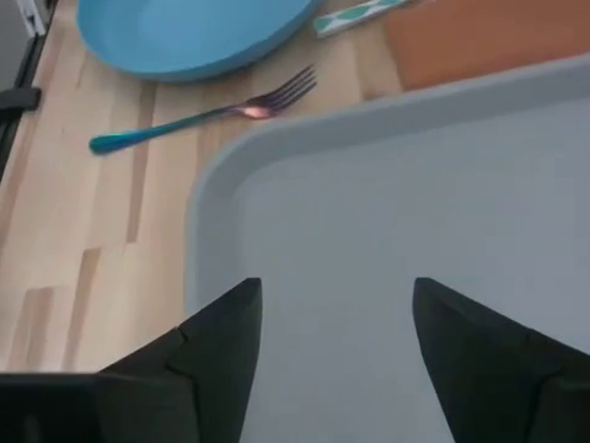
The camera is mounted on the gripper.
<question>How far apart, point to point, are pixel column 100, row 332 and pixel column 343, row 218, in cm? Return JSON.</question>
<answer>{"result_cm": 18.2}</answer>
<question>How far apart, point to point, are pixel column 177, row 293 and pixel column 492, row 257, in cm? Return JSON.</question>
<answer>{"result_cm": 20.2}</answer>
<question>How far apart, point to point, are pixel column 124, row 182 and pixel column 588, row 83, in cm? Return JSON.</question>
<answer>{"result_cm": 34.3}</answer>
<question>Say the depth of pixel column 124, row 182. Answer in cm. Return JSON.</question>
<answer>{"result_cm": 32.3}</answer>
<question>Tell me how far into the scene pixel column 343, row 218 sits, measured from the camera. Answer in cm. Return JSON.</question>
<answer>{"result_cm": 26.7}</answer>
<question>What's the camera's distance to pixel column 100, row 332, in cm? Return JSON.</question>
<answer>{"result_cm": 27.1}</answer>
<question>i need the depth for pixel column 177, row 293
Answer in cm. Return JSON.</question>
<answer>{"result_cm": 27.0}</answer>
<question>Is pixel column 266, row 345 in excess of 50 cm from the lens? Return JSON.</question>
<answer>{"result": false}</answer>
